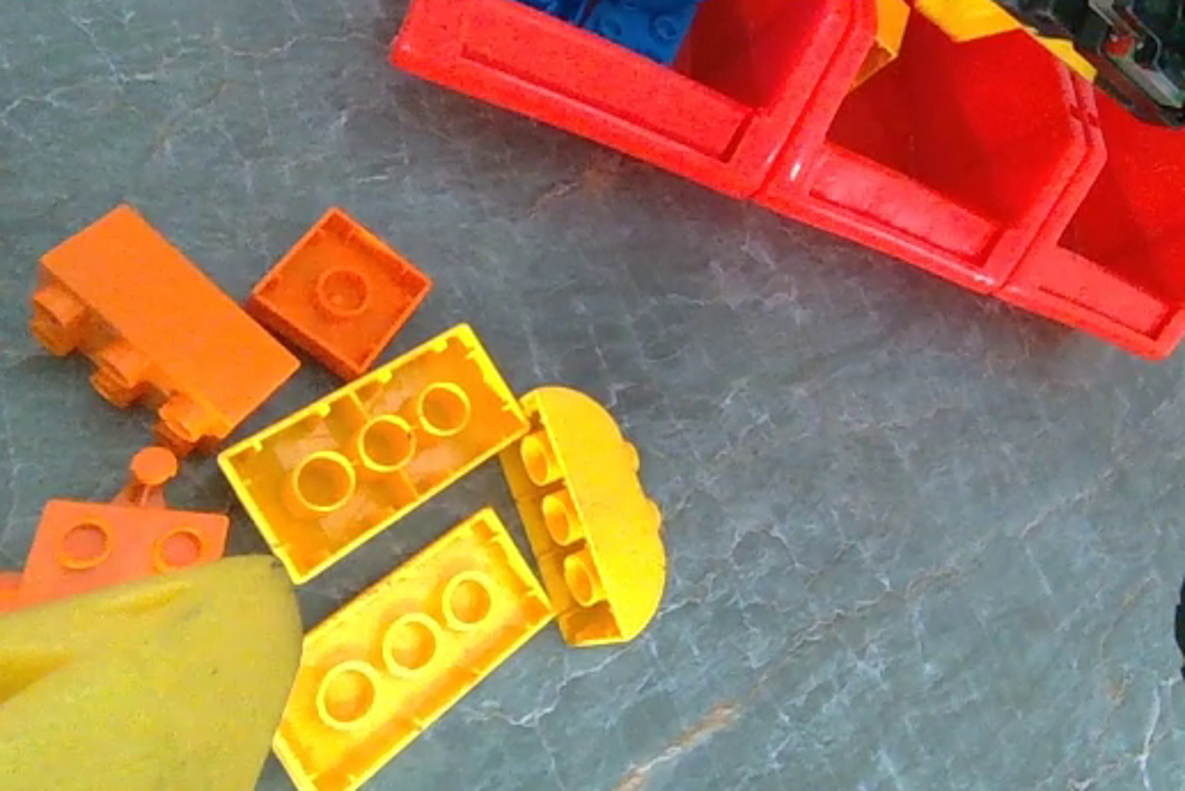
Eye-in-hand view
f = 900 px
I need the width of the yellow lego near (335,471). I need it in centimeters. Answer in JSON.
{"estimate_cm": 3.2}
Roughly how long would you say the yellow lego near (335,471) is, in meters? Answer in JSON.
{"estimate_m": 0.063}
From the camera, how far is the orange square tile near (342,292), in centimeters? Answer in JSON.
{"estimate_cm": 22.6}
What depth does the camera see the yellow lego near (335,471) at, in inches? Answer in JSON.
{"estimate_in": 7.8}
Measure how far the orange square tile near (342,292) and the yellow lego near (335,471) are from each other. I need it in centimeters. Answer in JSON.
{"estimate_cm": 4.8}
